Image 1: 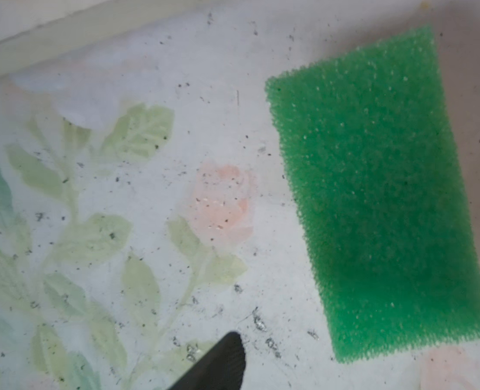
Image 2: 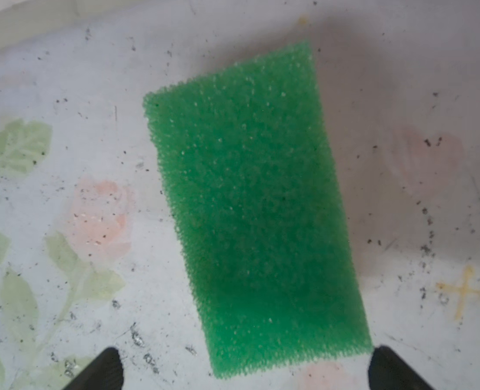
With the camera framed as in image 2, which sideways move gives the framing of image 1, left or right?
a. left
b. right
a

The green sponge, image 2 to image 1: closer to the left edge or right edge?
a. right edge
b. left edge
a

